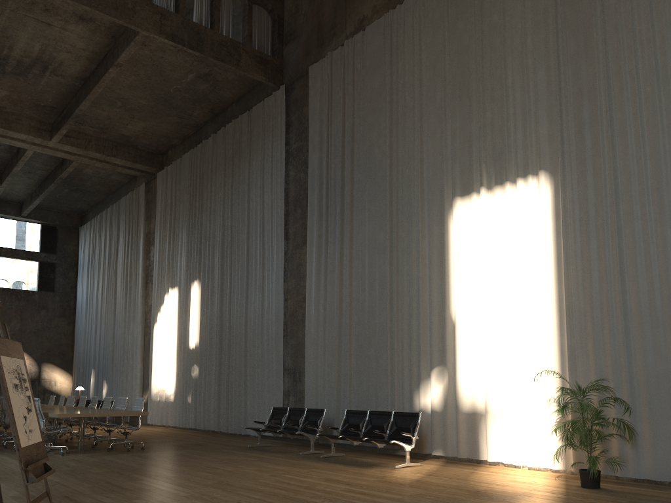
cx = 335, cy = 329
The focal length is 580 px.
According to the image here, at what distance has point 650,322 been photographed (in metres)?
7.29

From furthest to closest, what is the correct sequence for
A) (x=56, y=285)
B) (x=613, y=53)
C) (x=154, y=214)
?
(x=56, y=285) → (x=154, y=214) → (x=613, y=53)

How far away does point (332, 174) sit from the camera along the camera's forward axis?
1247 cm

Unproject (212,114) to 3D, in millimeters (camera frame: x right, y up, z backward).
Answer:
(-3667, 6402, -17186)

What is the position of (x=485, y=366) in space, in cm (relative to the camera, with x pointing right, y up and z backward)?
(235, -58, -903)

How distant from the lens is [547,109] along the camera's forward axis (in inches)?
340

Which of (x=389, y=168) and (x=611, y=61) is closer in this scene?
(x=611, y=61)

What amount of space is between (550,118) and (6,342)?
25.6 ft

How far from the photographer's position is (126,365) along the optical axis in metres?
20.9

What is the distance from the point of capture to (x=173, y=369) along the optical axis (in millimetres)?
17893

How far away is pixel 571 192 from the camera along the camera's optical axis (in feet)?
27.0

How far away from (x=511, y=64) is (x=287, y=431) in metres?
7.33

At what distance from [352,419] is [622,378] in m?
4.53

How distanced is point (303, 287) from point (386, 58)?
5104mm

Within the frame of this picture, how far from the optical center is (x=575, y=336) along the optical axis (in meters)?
8.05

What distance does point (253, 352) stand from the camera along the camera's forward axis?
47.1ft

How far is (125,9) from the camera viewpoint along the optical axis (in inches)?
473

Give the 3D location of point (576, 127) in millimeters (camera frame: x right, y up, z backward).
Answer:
(3461, 2896, -8253)

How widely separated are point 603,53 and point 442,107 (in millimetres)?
2846

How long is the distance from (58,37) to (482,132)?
10.4 m

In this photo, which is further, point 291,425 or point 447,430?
point 291,425

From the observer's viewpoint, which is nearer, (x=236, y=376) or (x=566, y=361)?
(x=566, y=361)

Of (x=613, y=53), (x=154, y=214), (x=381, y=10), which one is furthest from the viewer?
(x=154, y=214)
